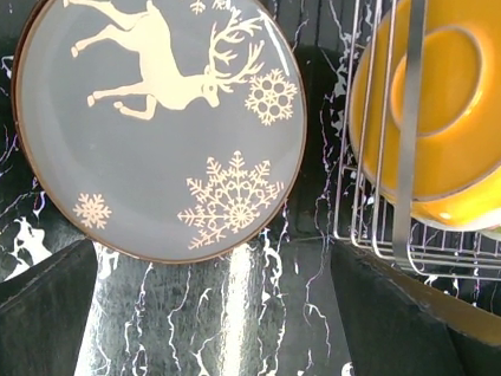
which way to nudge the arm for the grey plate at (158, 99), left or right
Left
From where this photo was taken, how far away is the grey plate at (158, 99)? Roughly is fine.
33 cm
